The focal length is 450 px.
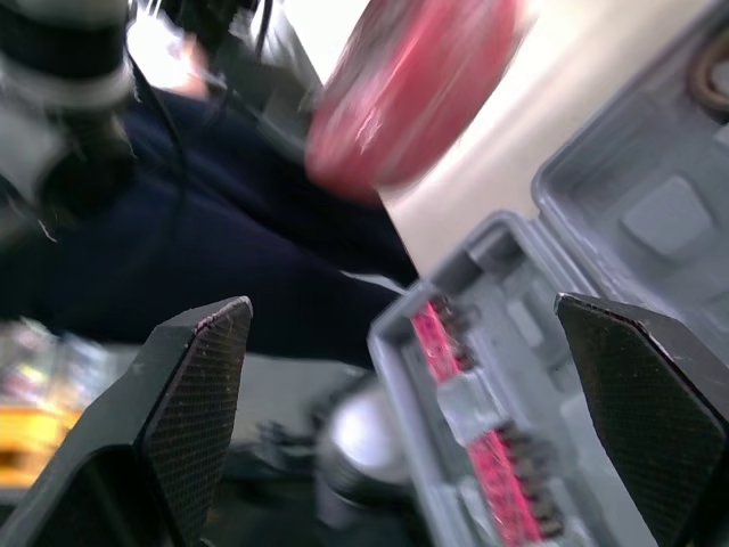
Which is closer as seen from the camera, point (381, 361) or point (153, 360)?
point (153, 360)

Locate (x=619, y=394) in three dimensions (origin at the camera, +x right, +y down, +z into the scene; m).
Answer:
(0.044, 0.021, 0.077)

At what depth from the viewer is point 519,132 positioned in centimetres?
25.0

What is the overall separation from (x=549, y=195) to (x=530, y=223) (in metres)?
0.016

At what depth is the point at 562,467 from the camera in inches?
7.26

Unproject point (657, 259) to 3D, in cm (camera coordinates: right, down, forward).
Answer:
(11.7, -0.6, 17.7)

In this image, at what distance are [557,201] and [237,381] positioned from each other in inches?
6.95

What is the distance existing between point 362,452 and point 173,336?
298mm

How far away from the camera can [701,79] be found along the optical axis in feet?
0.574

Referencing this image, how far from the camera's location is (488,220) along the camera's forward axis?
22.6 cm

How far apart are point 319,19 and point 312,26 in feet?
0.036

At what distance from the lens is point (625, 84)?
0.188 meters

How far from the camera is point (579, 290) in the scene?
187 millimetres

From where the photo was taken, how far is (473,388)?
0.221 meters

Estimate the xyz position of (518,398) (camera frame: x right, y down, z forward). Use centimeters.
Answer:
(7.3, 5.9, 21.0)

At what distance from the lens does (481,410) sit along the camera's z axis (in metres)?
0.214

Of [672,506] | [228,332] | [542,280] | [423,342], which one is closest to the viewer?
[672,506]

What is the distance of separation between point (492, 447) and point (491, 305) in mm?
70

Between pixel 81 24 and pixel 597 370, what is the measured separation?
256 millimetres

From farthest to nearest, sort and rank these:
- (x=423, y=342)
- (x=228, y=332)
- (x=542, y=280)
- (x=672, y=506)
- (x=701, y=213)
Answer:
(x=423, y=342) → (x=542, y=280) → (x=701, y=213) → (x=228, y=332) → (x=672, y=506)

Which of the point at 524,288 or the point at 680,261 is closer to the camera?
the point at 680,261

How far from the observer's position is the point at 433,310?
0.829 feet

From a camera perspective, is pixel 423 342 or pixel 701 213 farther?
pixel 423 342
